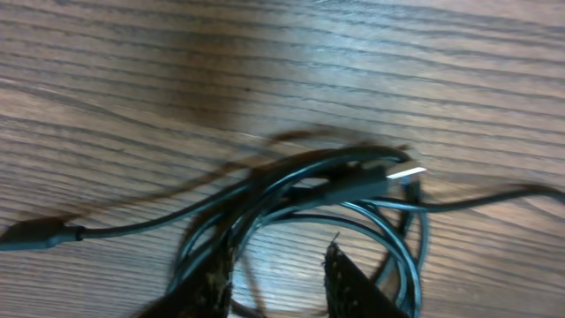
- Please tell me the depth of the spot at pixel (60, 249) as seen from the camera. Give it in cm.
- roughly 13.9 centimeters
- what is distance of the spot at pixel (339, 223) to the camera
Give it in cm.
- roughly 14.3 centimeters
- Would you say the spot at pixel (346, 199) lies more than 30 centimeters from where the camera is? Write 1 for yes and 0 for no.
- 0
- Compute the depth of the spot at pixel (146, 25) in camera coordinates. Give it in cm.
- roughly 10.8 centimeters
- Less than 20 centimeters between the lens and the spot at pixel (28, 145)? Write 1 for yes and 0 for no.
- 1
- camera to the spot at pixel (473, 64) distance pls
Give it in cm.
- roughly 12.3 centimeters
